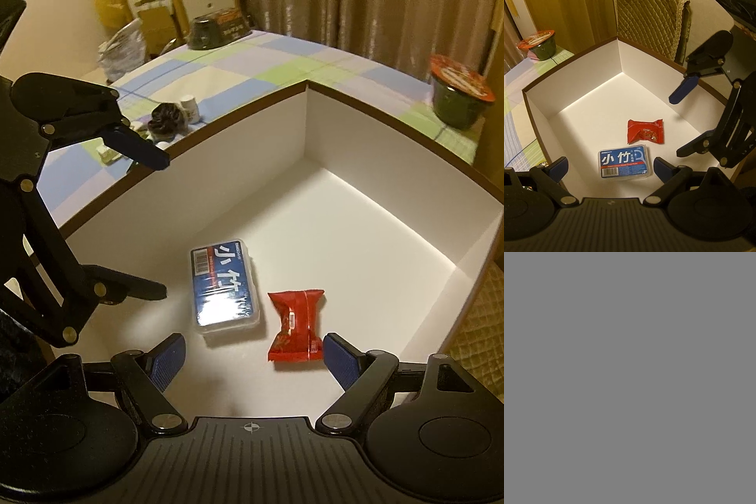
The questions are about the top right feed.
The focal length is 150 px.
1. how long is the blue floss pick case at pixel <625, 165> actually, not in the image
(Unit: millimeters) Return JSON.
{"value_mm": 82}
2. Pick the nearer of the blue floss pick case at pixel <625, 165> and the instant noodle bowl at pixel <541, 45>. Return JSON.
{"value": "blue floss pick case"}
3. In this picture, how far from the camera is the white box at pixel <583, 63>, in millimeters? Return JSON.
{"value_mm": 297}
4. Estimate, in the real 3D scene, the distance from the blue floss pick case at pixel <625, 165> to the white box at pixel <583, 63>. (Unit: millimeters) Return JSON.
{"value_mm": 227}
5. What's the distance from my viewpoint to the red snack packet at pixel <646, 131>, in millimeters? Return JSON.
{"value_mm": 258}
